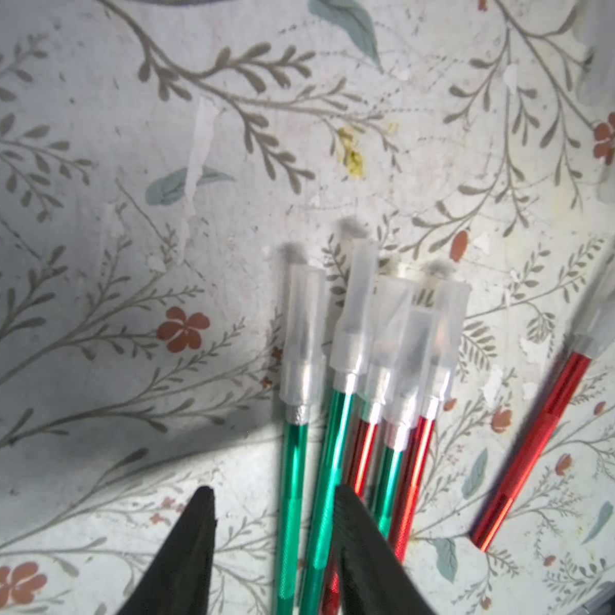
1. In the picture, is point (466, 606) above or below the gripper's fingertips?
Below.
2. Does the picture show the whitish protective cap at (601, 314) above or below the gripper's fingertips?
Above.
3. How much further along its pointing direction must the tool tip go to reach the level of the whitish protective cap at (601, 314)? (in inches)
Roughly 2.9 inches.
